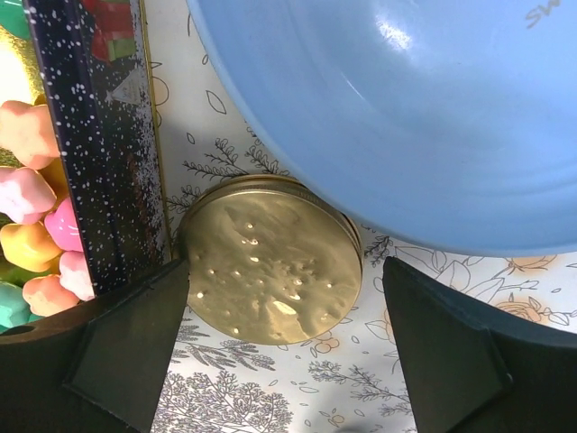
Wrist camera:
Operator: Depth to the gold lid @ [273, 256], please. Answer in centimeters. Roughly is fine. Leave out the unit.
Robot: 14
